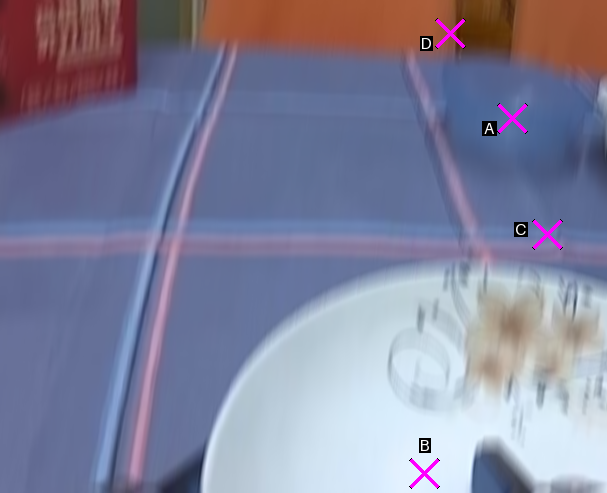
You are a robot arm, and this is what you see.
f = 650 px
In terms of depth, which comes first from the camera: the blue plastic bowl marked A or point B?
point B
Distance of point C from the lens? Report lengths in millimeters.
326 millimeters
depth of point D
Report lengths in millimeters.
892 millimeters
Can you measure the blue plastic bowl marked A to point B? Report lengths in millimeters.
269 millimeters
